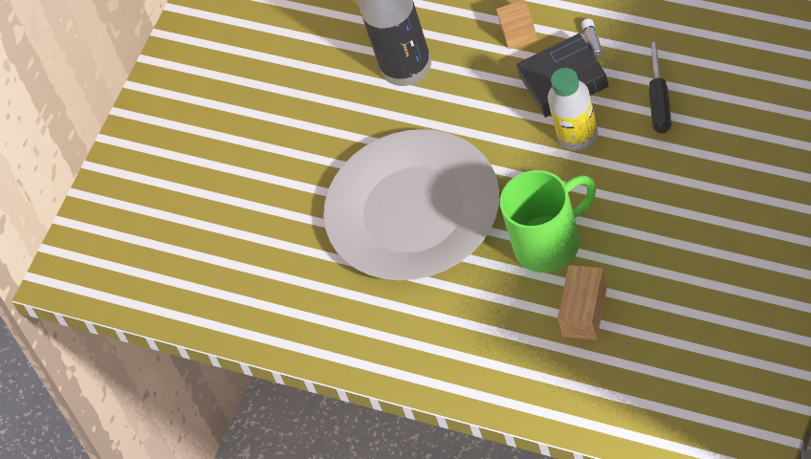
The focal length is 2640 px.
<question>camera to the bottle seen at column 572, row 111 distance pls
Measure in m.</question>
<answer>2.98 m</answer>
<question>What is the distance between the camera and the screwdriver seen at column 659, row 98, in m?</question>
<answer>3.03 m</answer>
<question>Find the distance between the plate seen at column 411, row 205 and the camera. Measure in m.</question>
<answer>3.04 m</answer>
<question>How far is it from the box seen at column 557, row 59 over to the screwdriver seen at column 659, row 98, in m?</question>
<answer>0.13 m</answer>
<question>Would the box seen at column 557, row 59 be more than 7 m from the camera in this shot? Reply YES or NO.</question>
<answer>NO</answer>
<question>i need the depth for point column 447, row 215
Measure in m.</question>
<answer>3.02 m</answer>
